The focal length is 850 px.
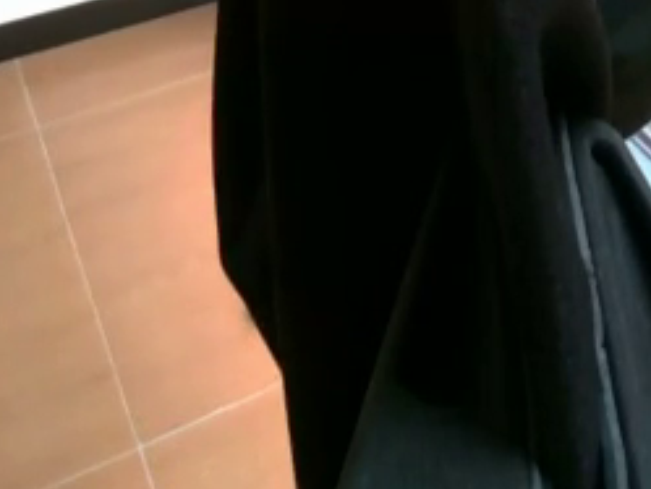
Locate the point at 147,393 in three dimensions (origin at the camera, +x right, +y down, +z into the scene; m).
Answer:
(-0.255, 0.218, 1.343)

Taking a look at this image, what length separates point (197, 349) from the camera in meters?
1.38

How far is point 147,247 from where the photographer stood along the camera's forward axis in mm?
1534

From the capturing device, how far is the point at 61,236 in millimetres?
1569

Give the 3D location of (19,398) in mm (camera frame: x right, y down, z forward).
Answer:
(-442, 224, 1366)

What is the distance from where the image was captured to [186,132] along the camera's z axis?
1.73m

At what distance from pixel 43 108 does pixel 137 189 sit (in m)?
0.33

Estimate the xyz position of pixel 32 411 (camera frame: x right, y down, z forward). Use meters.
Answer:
(-0.418, 0.241, 1.349)

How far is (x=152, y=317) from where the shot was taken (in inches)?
56.35

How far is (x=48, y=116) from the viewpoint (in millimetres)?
1791

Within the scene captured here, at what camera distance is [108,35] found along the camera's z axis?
1.96m

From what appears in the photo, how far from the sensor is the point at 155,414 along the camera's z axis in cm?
131.8

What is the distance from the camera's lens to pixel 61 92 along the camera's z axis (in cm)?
183.2
